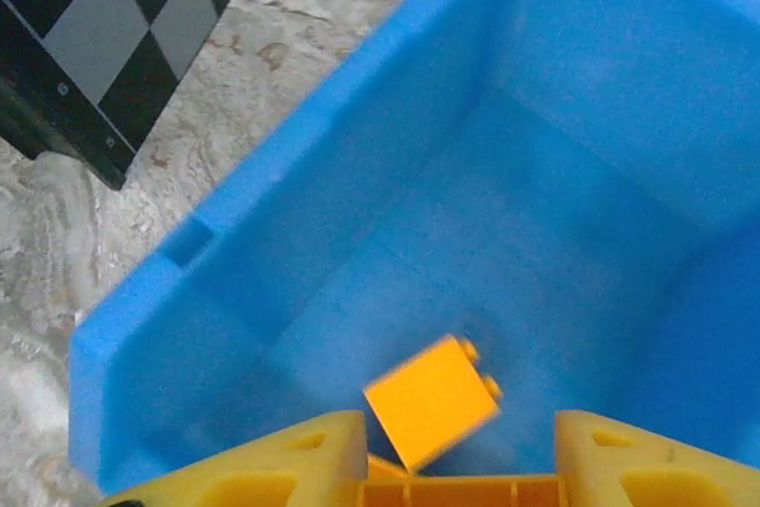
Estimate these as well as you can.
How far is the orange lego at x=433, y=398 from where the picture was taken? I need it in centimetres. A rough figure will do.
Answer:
21 centimetres from the camera.
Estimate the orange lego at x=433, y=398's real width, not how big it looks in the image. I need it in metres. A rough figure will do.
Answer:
Roughly 0.04 metres.
